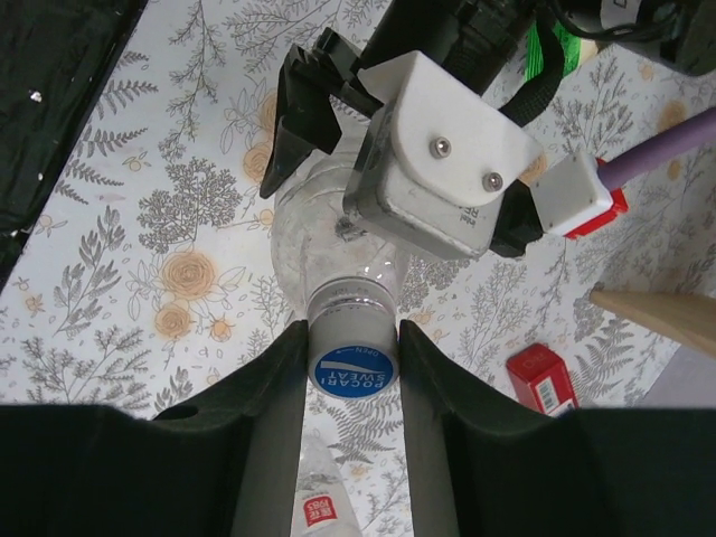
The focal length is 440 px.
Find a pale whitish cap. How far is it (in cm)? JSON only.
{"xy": [354, 335], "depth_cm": 12.8}
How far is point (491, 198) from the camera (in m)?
0.126
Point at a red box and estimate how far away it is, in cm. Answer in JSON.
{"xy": [538, 371], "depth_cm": 45.9}
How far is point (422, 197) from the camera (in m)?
0.119
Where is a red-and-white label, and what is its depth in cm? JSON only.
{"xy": [319, 509], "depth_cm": 34.7}
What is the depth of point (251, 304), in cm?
37.5
